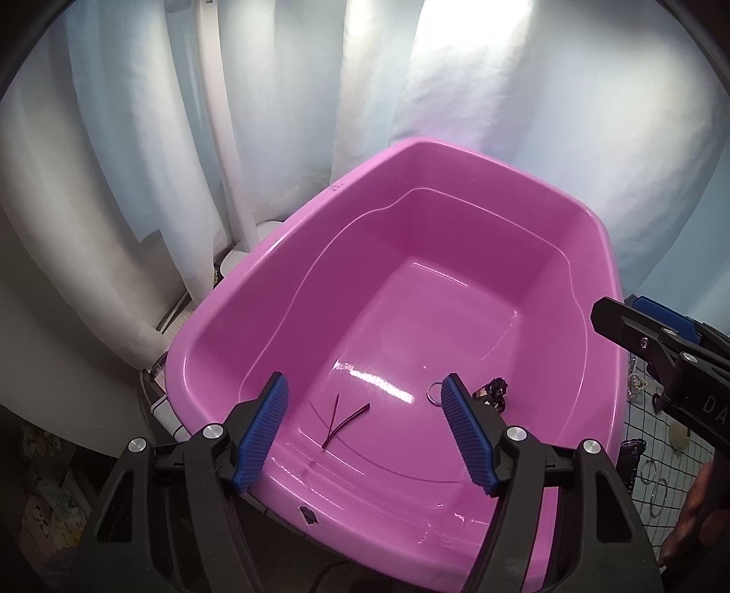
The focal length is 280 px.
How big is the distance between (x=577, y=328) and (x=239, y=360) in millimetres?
281

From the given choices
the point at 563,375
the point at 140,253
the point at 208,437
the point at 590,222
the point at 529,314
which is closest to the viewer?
the point at 208,437

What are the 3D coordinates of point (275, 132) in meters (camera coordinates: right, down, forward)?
(-0.118, -0.227, 0.305)

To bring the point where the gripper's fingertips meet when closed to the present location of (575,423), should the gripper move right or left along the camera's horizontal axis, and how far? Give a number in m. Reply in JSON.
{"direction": "right", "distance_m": 0.148}

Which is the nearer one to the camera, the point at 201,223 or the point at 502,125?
the point at 502,125

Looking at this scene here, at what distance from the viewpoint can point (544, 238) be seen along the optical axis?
0.924 feet

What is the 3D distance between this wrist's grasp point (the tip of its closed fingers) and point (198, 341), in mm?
91

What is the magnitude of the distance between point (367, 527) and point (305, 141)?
1.476 feet

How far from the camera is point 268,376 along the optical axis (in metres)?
0.210

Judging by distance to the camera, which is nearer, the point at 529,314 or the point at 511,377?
the point at 511,377

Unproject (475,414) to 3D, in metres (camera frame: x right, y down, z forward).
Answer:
(0.037, 0.037, 0.084)

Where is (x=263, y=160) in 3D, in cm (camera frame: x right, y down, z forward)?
(-13.5, -19.3, 31.9)

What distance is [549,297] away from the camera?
29.5 cm

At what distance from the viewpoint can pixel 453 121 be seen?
0.823 ft

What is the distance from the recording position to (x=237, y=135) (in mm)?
264

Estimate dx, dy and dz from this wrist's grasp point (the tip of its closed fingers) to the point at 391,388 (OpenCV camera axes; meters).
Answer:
(0.030, 0.059, 0.173)

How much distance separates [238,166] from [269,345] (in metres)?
0.237

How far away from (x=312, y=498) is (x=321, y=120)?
445mm

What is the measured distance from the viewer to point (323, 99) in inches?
12.86

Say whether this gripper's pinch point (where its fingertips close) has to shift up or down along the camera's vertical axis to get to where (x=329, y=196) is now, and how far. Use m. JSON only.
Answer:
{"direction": "up", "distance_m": 0.117}

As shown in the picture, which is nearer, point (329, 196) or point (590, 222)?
point (329, 196)

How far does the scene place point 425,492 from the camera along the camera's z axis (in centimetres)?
23.5

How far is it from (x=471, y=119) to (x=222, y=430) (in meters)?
0.334

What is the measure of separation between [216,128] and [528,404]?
0.438m

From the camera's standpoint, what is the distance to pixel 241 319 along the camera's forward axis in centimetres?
16.1

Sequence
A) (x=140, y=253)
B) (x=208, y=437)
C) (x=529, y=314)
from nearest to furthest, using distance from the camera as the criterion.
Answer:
(x=208, y=437) → (x=140, y=253) → (x=529, y=314)

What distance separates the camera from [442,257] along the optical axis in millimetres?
385
